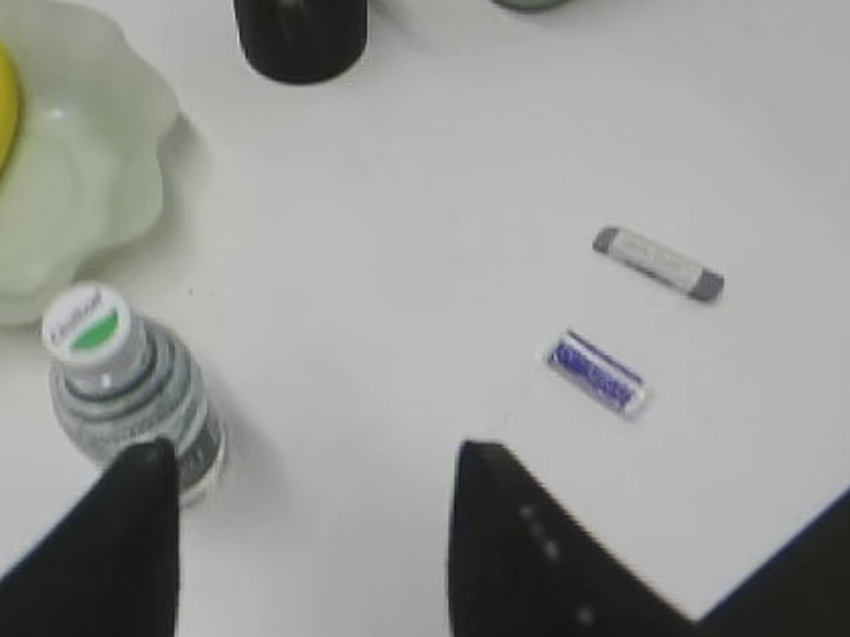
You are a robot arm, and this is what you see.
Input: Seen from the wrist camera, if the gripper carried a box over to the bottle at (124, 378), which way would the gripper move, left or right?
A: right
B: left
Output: B
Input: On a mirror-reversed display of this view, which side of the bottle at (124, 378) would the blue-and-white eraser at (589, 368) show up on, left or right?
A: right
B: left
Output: B
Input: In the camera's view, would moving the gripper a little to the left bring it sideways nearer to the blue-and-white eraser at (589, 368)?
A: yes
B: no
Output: B
